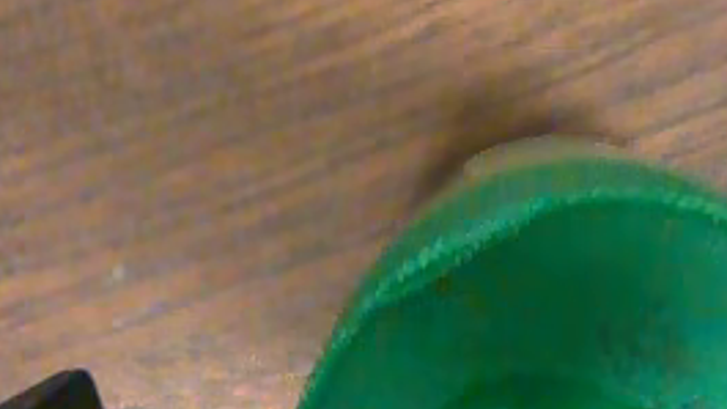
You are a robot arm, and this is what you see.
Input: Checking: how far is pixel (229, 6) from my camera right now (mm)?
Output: 174 mm
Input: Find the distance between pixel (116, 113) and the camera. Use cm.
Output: 17.9 cm
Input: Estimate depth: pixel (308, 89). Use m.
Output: 0.173 m
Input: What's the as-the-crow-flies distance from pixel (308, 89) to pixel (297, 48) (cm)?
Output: 0.8 cm
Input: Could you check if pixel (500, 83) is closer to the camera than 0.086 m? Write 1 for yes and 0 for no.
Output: 0
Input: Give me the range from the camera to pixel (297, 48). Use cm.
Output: 17.3 cm
